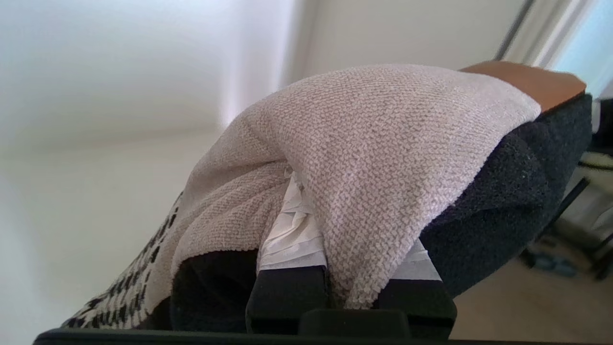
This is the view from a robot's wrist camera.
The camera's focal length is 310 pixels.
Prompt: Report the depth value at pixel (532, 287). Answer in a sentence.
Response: Pixel (532, 287) sits 1469 millimeters from the camera.

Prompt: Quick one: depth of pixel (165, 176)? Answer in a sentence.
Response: The depth at pixel (165, 176) is 652 millimeters.

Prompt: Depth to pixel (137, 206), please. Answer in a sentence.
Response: Measured from the camera, pixel (137, 206) is 574 millimeters away.

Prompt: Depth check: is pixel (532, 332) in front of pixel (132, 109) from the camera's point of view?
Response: No

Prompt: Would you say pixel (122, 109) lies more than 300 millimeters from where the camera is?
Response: Yes

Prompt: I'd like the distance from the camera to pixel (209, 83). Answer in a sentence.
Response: The estimated depth of pixel (209, 83) from the camera is 693 millimeters.

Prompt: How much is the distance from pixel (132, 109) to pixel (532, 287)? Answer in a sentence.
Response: A string stretched from pixel (132, 109) to pixel (532, 287) would measure 1786 millimeters.

